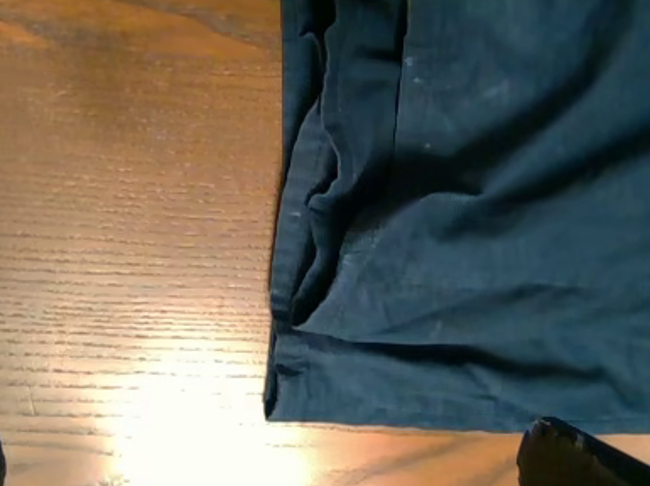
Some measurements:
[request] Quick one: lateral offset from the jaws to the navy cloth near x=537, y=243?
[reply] 133 mm to the right, approximately.
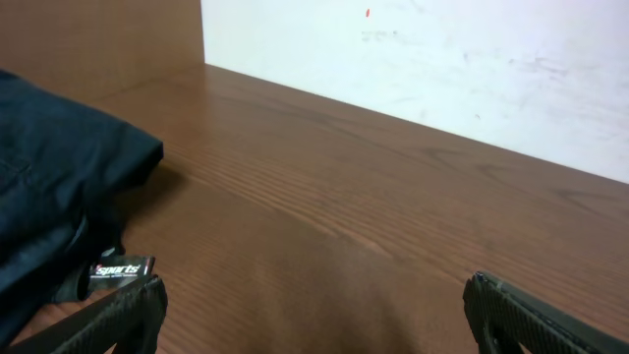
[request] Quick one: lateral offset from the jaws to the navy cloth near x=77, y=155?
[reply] 197 mm to the left, approximately.
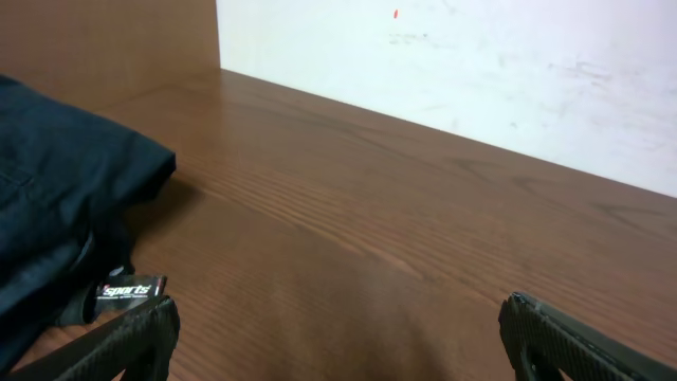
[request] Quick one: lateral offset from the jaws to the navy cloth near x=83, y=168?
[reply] 197 mm to the left, approximately.
